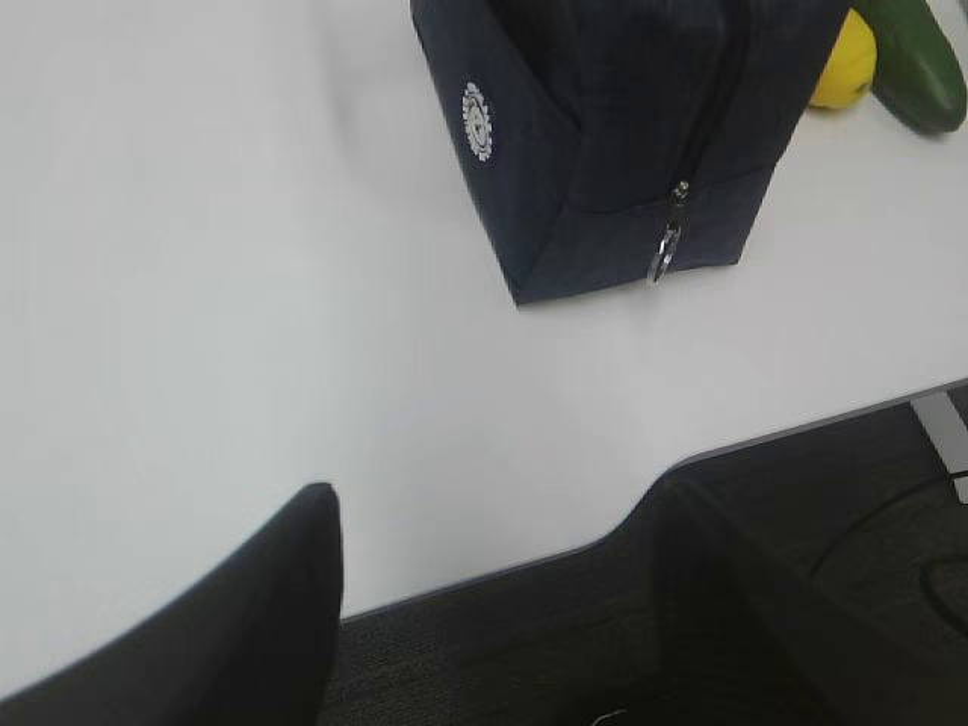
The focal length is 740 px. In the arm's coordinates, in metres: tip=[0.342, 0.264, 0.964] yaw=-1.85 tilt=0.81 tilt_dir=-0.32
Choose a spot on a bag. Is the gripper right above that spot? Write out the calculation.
Bag: pixel (623, 127)
Where the gripper would land: (447, 671)
Error right in the picture: about 0.047 m
Error up in the picture: about 0.149 m
Picture right, in the arm's axes = (cos(yaw), sin(yaw)) = (cos(-1.85), sin(-1.85)) = (-0.276, -0.961)
Picture up, in the arm's axes = (-sin(yaw), cos(yaw)) = (0.961, -0.276)
Move = error right * picture right + error up * picture up = 0.047 * (-0.276, -0.961) + 0.149 * (0.961, -0.276) = (0.130, -0.086) m
Target = tip + move = (0.342, 0.264) + (0.130, -0.086) = (0.472, 0.178) m
Distance to move = sqrt(0.130^2 + (-0.086)^2) = 0.156 m
Lined up (within 0.02 m)? 0.156 >= 0.02, so no
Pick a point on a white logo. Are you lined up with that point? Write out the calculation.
White logo: pixel (478, 127)
Where the gripper would land: (447, 671)
Error right in the picture: about 0.001 m
Error up in the picture: about 0.205 m
Picture right, in the arm's axes = (cos(yaw), sin(yaw)) = (cos(-1.85), sin(-1.85)) = (-0.276, -0.961)
Picture up, in the arm's axes = (-sin(yaw), cos(yaw)) = (0.961, -0.276)
Move = error right * picture right + error up * picture up = 0.001 * (-0.276, -0.961) + 0.205 * (0.961, -0.276) = (0.197, -0.058) m
Target = tip + move = (0.342, 0.264) + (0.197, -0.058) = (0.539, 0.206) m
Distance to move = sqrt(0.197^2 + (-0.058)^2) = 0.205 m
Lined up (within 0.02 m)? 0.205 >= 0.02, so no
